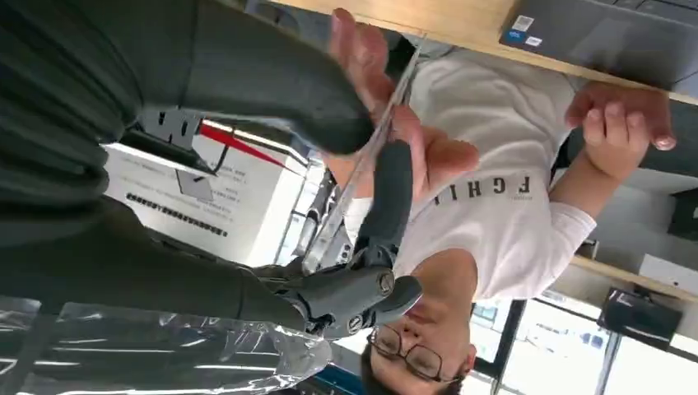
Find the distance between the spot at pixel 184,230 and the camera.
About 525 centimeters.
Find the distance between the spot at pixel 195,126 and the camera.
About 118 centimeters.
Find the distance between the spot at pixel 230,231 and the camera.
About 527 centimeters.
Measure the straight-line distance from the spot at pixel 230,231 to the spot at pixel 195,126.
About 434 centimeters.
